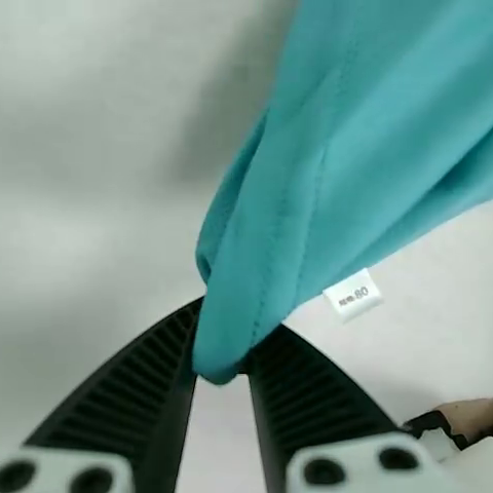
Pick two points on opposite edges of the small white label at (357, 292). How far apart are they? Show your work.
Actual span ≈ 2.0 cm
Edge pixels: (333, 306), (375, 283)
Span in pixels = sqrt((375 - 333)^2 + (306 - 283)^2) = 48 px
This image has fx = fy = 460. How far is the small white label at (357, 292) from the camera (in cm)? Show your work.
Distance from the camera = focal length * actual span / span in pixels = 460 * 2.0 / 48 = 19.2 cm
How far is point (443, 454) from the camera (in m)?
0.240
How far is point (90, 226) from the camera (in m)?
0.170
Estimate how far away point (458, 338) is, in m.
0.217
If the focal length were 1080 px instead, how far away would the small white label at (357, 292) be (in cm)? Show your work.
Distance from the camera = focal length * actual span / span in pixels = 1080 * 2.0 / 48 = 45.0 cm
